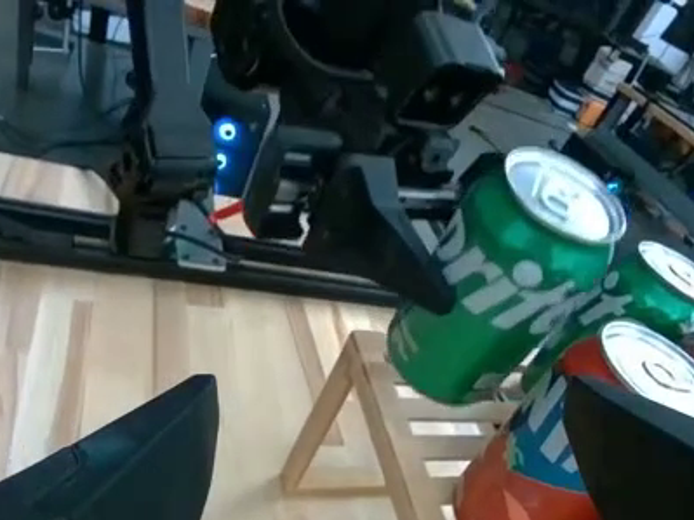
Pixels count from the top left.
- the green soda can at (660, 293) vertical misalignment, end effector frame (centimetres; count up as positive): -4.2
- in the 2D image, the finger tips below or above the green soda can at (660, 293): below
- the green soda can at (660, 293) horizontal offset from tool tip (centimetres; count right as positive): 15.2
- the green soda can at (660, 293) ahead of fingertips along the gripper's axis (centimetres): 18.6
